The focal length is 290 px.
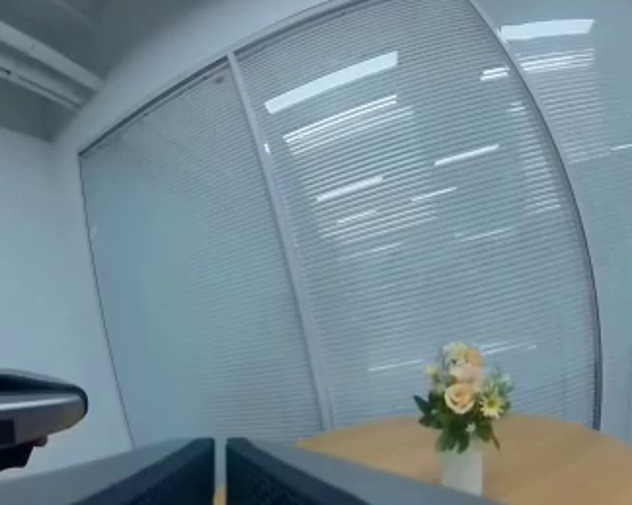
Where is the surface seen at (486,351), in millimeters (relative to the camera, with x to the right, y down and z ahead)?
(620, 325, 1012)

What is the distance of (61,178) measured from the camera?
1.395m

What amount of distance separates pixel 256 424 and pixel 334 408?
33.6 centimetres

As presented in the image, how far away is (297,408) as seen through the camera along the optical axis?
42.60 inches

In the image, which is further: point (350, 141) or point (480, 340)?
point (350, 141)

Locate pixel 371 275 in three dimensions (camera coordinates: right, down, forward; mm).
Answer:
(202, 82, 1105)

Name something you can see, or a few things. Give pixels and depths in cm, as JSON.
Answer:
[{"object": "vase", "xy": [463, 474], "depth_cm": 41.6}]

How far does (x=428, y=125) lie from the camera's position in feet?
3.680

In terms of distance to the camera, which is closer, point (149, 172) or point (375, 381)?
point (375, 381)

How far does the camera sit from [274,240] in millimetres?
1167

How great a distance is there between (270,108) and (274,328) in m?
0.928

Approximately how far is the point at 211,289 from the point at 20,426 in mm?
1113

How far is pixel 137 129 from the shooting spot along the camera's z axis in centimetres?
133.8

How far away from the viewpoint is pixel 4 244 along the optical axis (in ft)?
3.131

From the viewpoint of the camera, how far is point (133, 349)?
1.202 m

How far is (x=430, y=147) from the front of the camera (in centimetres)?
111.4

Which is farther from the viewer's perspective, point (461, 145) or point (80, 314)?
point (80, 314)

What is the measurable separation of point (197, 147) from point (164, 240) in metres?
0.468
